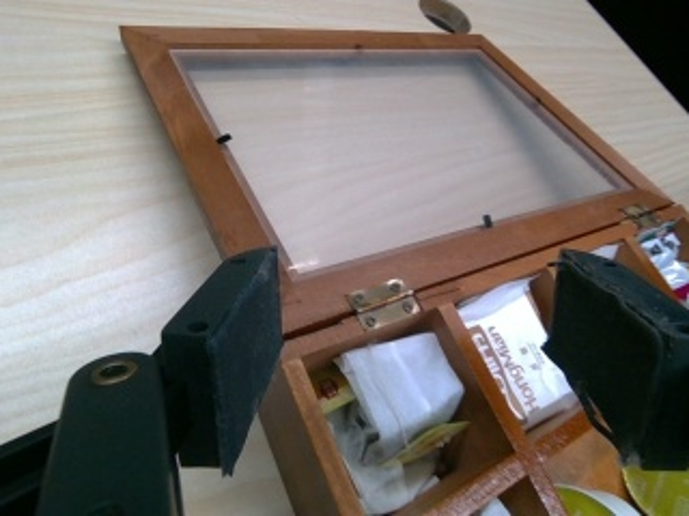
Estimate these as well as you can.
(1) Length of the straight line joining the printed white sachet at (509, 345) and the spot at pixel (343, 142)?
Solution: Approx. 148 millimetres
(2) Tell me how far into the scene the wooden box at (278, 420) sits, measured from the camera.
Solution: Approx. 157 millimetres
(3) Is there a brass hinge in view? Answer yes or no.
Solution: Yes
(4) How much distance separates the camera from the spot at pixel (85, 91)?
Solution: Approx. 232 millimetres
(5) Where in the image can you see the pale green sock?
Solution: I can't find the pale green sock in this picture.
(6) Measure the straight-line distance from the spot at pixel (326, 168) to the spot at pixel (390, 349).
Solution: Approx. 125 millimetres
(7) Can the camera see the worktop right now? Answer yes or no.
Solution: Yes
